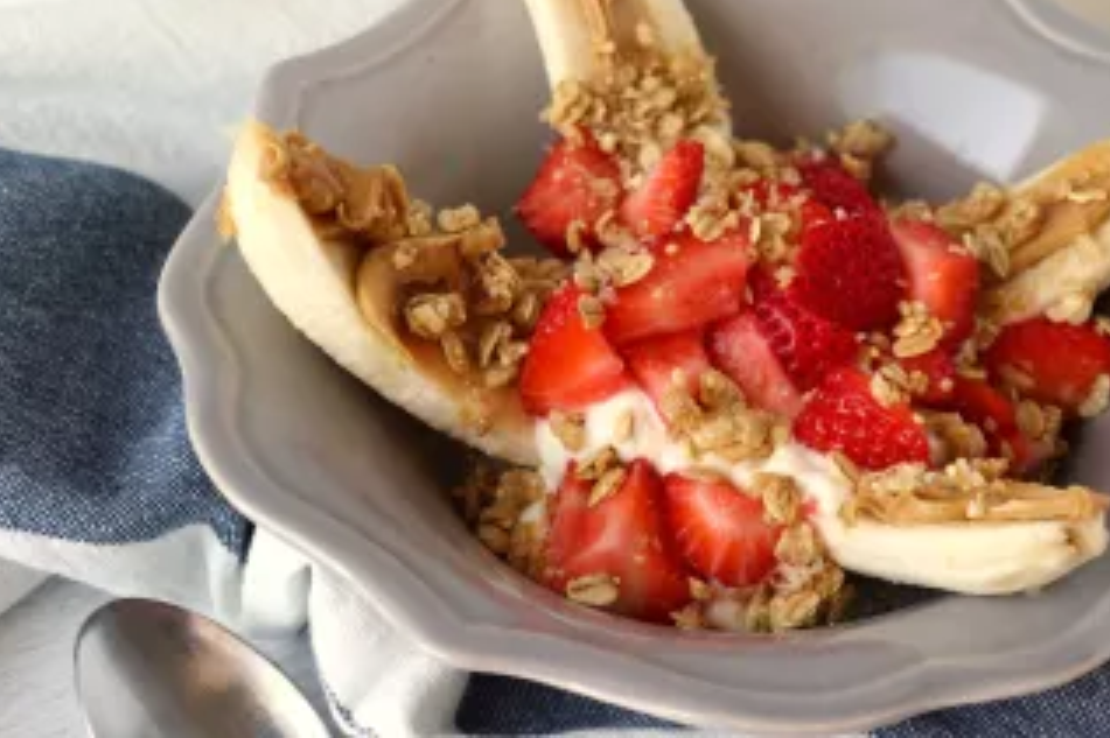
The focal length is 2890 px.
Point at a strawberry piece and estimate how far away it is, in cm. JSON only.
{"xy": [618, 543], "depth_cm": 45.2}
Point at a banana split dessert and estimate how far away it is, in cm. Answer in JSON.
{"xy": [723, 320], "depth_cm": 47.2}
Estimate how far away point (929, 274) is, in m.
0.481
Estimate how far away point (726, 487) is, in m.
0.455
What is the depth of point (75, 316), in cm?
50.1
